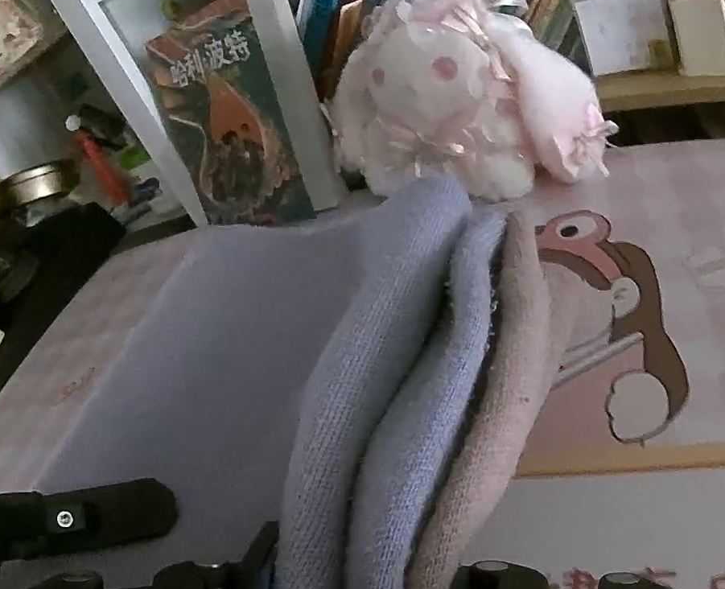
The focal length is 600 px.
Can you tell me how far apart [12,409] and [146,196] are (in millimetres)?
340

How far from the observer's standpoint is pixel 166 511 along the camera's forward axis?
0.484 ft

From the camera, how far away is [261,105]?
0.53 meters

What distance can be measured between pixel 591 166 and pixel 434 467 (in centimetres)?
39.7

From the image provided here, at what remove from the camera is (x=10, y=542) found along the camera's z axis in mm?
128

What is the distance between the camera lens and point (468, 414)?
0.11 meters

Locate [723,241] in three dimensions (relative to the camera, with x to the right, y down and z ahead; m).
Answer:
(0.231, -0.043, 0.337)

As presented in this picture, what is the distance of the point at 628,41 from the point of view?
0.47 meters

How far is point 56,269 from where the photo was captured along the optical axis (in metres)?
0.71

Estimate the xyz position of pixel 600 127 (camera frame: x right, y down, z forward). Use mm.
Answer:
(183, -135, 430)

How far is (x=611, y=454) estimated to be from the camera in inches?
10.10

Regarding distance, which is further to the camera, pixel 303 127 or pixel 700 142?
pixel 303 127

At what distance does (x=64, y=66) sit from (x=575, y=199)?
0.93 metres

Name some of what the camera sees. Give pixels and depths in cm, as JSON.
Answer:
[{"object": "leaning book", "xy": [237, 116], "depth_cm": 54.9}, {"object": "white shelf post", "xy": [84, 11], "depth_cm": 53.6}]

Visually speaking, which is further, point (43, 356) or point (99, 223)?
point (99, 223)

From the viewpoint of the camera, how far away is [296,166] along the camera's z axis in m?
0.54

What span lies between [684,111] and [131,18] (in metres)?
0.58
